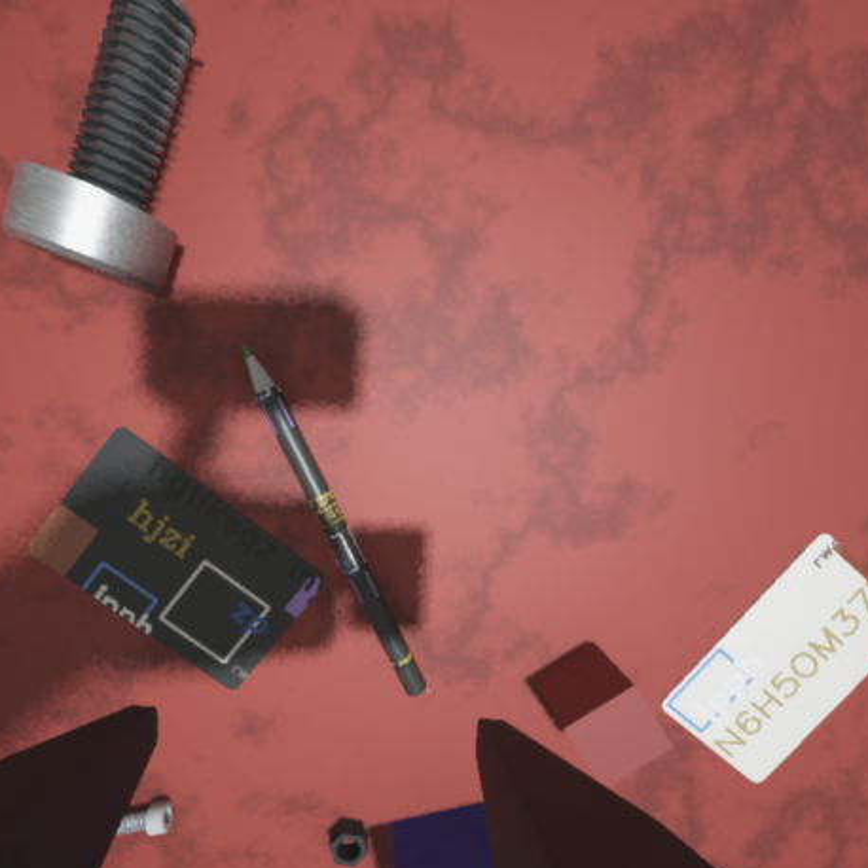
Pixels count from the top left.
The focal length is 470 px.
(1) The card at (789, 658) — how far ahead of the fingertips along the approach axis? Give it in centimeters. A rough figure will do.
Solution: Around 8 cm.
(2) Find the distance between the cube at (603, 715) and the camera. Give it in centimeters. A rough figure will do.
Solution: Around 15 cm.
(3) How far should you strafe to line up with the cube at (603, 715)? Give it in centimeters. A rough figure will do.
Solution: Right 8 cm.
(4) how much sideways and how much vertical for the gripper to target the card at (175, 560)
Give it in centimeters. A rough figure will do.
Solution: Left 6 cm; up 1 cm.
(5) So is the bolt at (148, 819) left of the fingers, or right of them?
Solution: Left.
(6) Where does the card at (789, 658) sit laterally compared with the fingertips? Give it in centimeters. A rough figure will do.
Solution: Right 16 cm.
